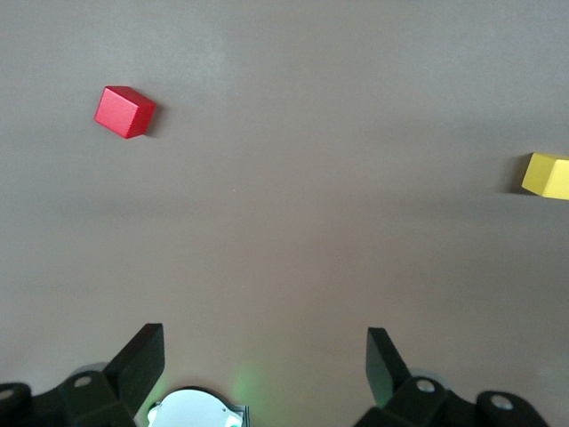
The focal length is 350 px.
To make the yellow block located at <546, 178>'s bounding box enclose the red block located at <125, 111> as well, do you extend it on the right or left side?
left

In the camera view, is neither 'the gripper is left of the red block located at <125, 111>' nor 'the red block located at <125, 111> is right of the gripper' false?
no

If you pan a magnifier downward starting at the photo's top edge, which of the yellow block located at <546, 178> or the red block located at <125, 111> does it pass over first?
the red block

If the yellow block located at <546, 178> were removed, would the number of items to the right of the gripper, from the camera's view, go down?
yes

